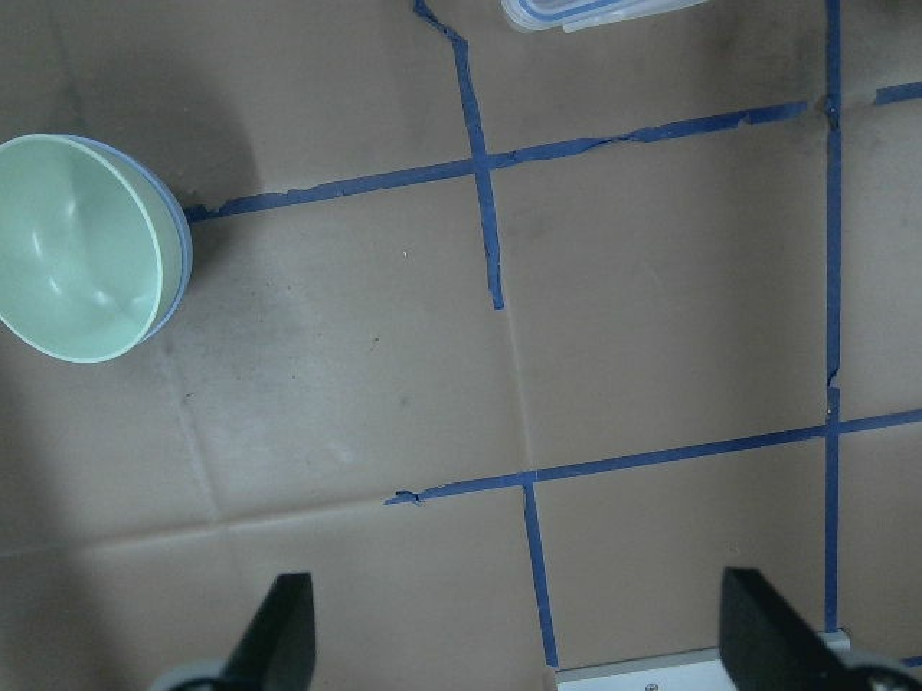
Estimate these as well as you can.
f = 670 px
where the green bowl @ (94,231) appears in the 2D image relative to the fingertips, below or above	above
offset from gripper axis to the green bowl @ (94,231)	10 inches to the left, 4 inches up
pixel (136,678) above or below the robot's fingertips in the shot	below
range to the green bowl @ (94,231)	18 inches
